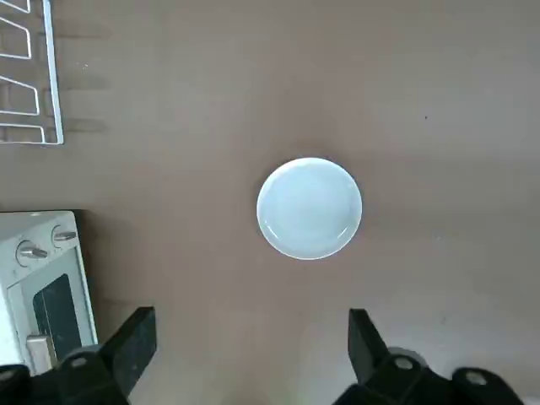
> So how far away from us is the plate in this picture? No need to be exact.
Roughly 23 inches from the viewpoint.
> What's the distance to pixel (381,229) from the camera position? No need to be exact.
I'd estimate 24 inches.
